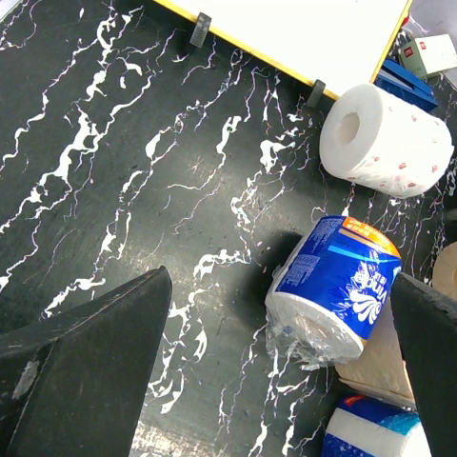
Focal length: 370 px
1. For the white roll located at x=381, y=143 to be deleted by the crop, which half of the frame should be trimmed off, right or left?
right
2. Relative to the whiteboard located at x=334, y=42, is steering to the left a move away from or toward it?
away from
